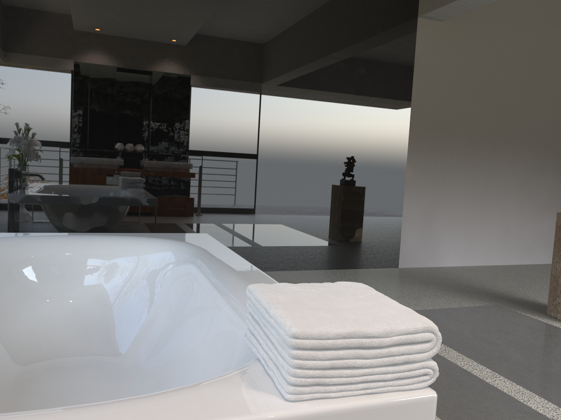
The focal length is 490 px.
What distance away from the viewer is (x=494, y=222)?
195 inches

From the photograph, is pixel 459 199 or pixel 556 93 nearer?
pixel 459 199

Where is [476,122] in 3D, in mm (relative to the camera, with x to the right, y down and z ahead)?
(1916, -813, 4752)

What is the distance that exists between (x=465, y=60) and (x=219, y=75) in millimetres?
2418

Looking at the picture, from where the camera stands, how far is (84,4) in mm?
3428

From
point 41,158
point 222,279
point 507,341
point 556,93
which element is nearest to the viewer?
point 222,279

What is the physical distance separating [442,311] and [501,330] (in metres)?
0.40

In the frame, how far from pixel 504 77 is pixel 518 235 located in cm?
163

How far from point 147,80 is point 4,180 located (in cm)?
122

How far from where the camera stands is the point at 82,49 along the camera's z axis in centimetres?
345

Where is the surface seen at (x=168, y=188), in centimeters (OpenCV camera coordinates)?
(-87, -13, 376)

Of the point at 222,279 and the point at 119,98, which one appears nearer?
the point at 222,279

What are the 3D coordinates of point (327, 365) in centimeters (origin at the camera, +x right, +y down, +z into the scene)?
(8, 27, 83)

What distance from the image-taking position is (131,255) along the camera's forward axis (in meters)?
2.35

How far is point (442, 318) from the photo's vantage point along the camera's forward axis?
3.05 meters

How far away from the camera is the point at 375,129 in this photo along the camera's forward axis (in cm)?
436

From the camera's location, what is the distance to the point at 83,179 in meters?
3.54

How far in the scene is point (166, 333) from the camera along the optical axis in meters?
2.01

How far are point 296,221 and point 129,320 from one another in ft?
7.05

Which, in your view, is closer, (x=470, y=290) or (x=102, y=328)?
(x=102, y=328)

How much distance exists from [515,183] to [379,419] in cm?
476

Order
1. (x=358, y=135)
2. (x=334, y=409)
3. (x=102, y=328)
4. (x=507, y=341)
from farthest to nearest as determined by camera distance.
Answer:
(x=358, y=135)
(x=507, y=341)
(x=102, y=328)
(x=334, y=409)

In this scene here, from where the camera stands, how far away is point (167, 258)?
7.53 feet
